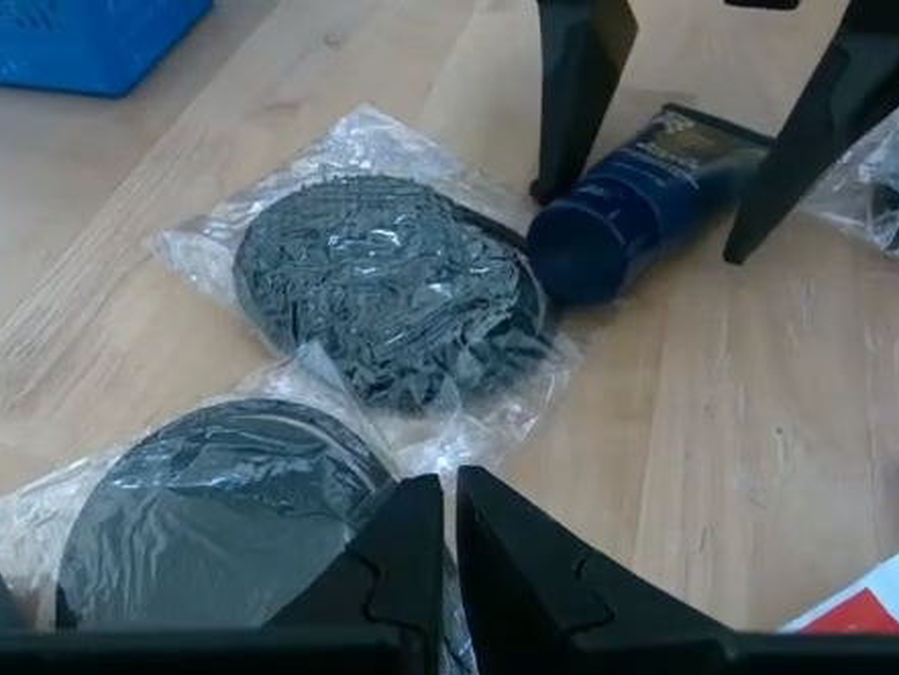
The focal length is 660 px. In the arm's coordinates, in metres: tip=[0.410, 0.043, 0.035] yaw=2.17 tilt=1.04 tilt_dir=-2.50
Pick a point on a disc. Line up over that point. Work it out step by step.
Disc: pixel (382, 274)
Where the gripper would land: (443, 580)
Gap right in the image ≈ -0.012 m
Gap up in the image ≈ 0.087 m
Image right, in the arm's axes = (cos(yaw), sin(yaw)) = (cos(2.17), sin(2.17)) = (-0.564, 0.826)
Image up, in the arm's axes = (-sin(yaw), cos(yaw)) = (-0.826, -0.564)
Move = gap right × image right + gap up × image up = -0.012 × (-0.564, 0.826) + 0.087 × (-0.826, -0.564) = (-0.065, -0.059) m
Goal = tip + move = (0.410, 0.043) + (-0.065, -0.059) = (0.345, -0.016) m
Distance to move = √((-0.065)² + (-0.059)²) = 0.088 m
Lined up before the move (within 0.02 m)? 0.088 ≥ 0.02, so no
